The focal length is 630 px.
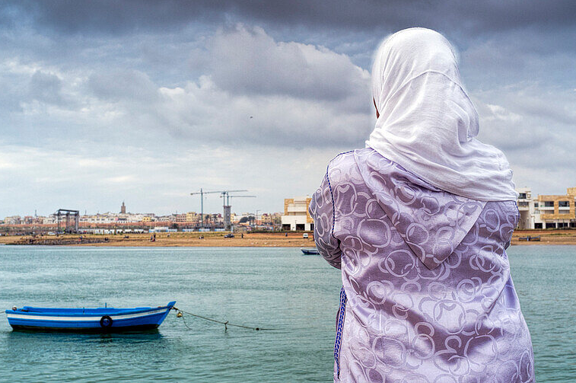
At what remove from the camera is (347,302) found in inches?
73.4

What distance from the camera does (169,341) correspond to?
778 inches

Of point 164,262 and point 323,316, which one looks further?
point 164,262

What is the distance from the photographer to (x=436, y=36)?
6.08 feet

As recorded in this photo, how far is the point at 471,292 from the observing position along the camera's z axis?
177 cm

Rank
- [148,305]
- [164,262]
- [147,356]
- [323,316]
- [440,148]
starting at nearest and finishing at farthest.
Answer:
[440,148]
[147,356]
[323,316]
[148,305]
[164,262]

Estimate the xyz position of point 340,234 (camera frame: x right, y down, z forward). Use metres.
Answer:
(0.15, 0.12, 1.80)

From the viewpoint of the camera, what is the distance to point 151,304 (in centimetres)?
3059

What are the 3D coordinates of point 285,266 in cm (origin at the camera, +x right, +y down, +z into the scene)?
(-20, 710, 6029)

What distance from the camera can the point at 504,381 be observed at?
5.82 feet

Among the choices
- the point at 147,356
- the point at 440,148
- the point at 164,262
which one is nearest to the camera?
the point at 440,148

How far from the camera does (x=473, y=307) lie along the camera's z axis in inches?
68.7

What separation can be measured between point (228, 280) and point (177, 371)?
94.5 feet

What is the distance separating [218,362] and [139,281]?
30.6 m

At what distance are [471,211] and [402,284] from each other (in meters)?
0.29

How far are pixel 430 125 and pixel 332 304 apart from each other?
1096 inches

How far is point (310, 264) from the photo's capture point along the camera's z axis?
6303 cm

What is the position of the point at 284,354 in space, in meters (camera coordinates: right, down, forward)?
(-0.07, 4.30, 16.82)

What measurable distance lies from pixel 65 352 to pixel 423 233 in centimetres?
1843

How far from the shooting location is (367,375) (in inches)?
69.5

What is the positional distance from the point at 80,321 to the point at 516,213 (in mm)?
20931

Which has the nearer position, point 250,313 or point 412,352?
point 412,352

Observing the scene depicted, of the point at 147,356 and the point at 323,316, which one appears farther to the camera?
the point at 323,316
